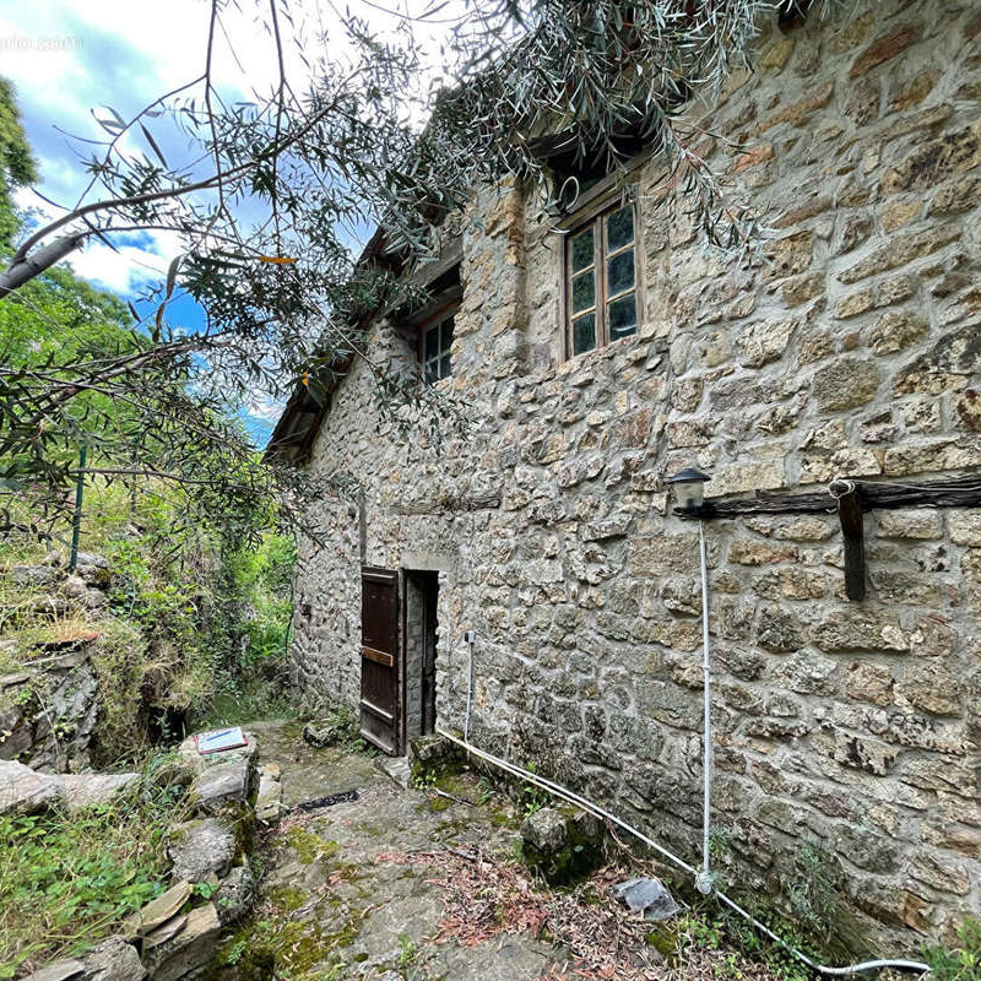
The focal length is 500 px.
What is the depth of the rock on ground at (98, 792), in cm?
252.0
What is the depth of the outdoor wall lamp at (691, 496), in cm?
226.5
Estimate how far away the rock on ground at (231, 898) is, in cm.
225.8
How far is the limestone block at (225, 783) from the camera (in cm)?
275.6
